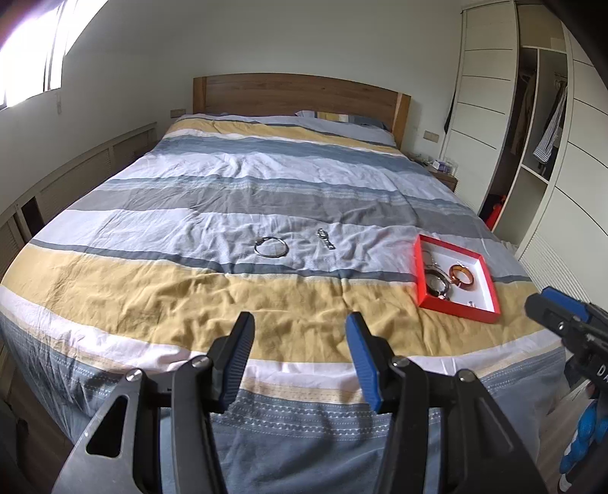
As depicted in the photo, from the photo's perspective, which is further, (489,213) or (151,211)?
(489,213)

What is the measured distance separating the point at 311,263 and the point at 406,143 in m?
1.98

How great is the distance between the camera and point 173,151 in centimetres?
103.6

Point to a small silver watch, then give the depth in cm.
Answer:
[325, 239], 53.6 cm

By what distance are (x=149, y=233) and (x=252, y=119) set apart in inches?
52.33

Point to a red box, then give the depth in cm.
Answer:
(459, 308), 37.4 cm

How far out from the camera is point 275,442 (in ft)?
0.69

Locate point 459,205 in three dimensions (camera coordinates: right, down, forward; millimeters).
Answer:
(672, -216, 808)

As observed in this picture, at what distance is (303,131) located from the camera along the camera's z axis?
1.40 m

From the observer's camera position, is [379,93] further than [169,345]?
Yes

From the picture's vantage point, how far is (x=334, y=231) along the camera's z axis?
1.857 ft

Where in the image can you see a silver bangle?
(271, 246)

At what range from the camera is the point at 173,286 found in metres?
0.36

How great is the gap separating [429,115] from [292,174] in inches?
69.74

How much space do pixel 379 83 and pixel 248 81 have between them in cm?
109.1

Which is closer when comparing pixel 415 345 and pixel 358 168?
pixel 415 345

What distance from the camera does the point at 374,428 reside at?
0.23 meters

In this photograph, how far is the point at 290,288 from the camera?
0.40 metres

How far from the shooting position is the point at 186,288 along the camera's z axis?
0.36 metres

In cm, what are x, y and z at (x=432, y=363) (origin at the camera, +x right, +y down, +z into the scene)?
(20.9, 17.0, 30.0)
